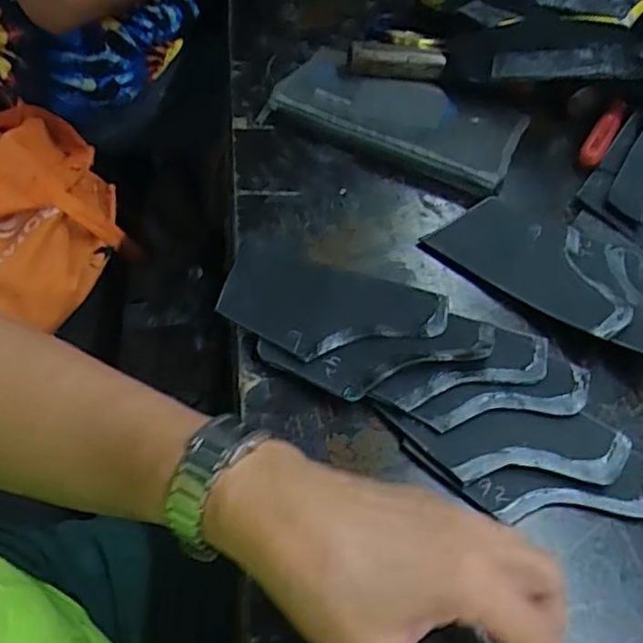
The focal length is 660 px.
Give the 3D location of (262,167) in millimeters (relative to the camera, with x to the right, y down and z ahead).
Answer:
(-47, -122, 524)

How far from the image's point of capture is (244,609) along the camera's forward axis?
1.054 feet

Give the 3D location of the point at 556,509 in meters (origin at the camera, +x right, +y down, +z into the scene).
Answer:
(0.131, 0.104, 0.367)

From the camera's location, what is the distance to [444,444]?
37.6cm

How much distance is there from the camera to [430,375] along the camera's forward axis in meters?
0.397

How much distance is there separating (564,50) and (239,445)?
1.419 feet

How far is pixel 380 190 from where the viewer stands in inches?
20.58

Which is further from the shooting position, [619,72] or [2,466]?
[619,72]

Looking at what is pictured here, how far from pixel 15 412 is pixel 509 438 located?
0.856 ft

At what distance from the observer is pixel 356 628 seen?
24.3cm

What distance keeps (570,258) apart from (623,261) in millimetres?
38

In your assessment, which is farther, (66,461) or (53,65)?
(53,65)

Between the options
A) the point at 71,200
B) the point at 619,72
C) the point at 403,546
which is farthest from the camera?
the point at 71,200

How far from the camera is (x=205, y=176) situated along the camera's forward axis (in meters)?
1.220

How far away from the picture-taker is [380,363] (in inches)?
15.78

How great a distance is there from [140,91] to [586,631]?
0.689 meters

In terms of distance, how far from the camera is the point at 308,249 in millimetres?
467

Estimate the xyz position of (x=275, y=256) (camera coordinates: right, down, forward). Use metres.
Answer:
(-0.032, -0.045, 0.457)

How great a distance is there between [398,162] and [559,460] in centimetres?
27.1

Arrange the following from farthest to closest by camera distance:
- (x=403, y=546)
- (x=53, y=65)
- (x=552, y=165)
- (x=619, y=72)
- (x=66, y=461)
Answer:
(x=53, y=65), (x=552, y=165), (x=619, y=72), (x=66, y=461), (x=403, y=546)

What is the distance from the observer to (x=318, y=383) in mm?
394

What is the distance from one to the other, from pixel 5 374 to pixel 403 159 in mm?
348

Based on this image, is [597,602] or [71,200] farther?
[71,200]
